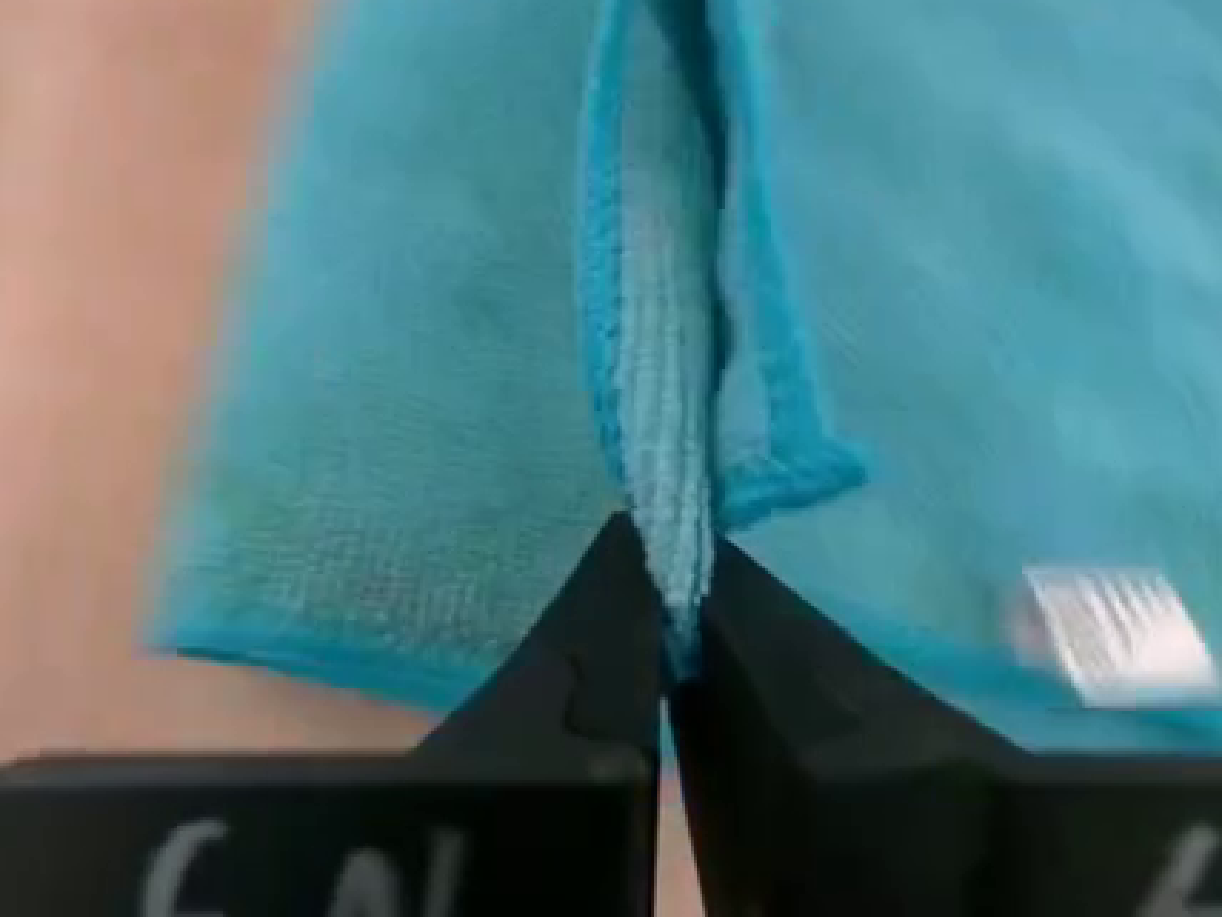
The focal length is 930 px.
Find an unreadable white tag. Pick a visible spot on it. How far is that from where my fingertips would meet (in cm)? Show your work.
Where the fingertips would meet: at (674, 562), depth: about 10.9 cm
Unreadable white tag: at (1114, 635), depth: about 14.7 cm
Ahead = object depth - fingertip depth = 14.7 - 10.9 = 3.8 cm
Right of the fingertips: about 7.4 cm
Down from the fingertips: about 1.9 cm
Distance = sqrt(ahead^2 + right^2 + down^2) = sqrt(3.8^2 + 7.4^2 + 1.9^2) = 8.5 cm
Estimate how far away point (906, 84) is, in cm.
17.5
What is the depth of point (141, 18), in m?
0.16
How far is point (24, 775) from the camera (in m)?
0.04
